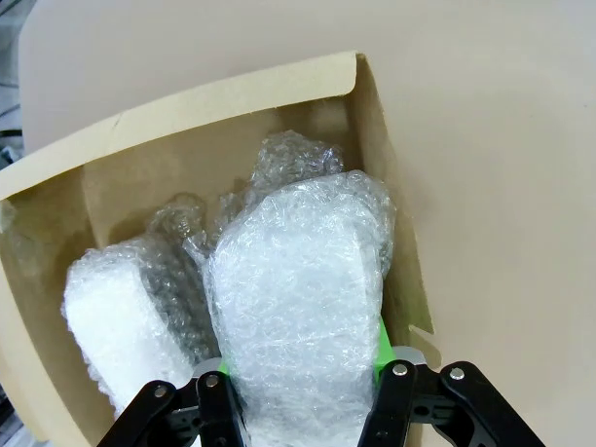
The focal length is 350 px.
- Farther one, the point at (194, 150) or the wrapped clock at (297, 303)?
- the point at (194, 150)
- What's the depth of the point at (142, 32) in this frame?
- ~186 mm
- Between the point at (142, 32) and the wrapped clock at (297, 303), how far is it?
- ~194 mm
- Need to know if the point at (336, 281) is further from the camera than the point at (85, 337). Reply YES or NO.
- NO
